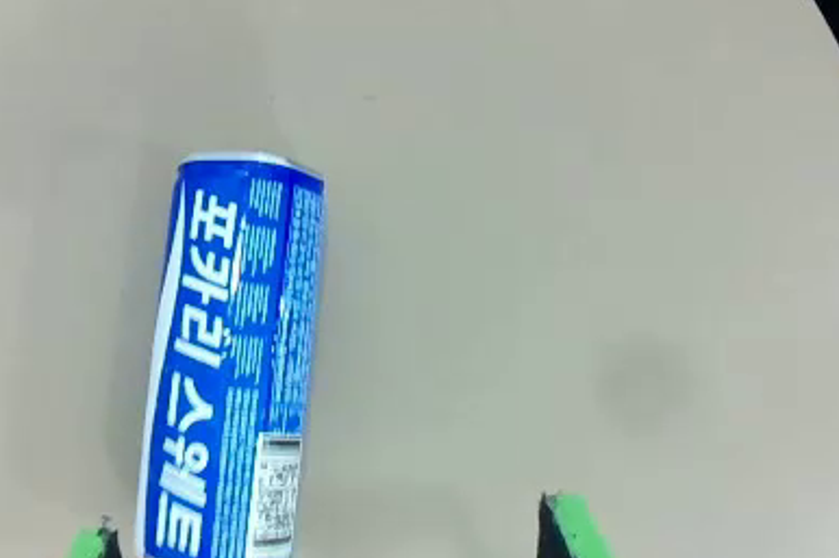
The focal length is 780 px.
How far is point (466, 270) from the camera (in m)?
0.298
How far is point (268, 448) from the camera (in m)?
0.229
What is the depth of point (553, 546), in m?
0.125
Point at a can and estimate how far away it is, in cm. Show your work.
Location: (231, 370)
Edge pixels: (153, 359), (308, 375)
Size in pixels = √((308 - 153)² + (375 - 359)²) = 156 px
True size ≈ 4.8 cm
Distance = focal length × true size / size in pixels = 780 × 4.8 / 156 = 24.0 cm
